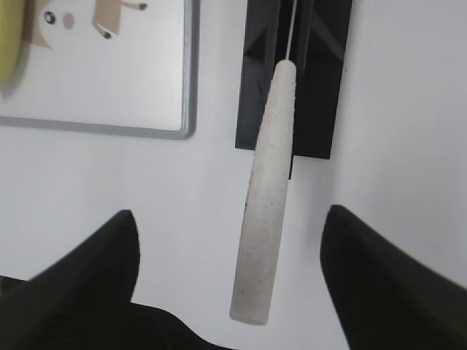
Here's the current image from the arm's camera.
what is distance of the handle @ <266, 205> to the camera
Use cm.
17

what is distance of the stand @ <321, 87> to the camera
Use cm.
28

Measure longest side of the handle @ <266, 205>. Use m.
0.13

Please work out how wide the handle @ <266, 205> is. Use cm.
2

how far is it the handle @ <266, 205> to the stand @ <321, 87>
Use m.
0.15

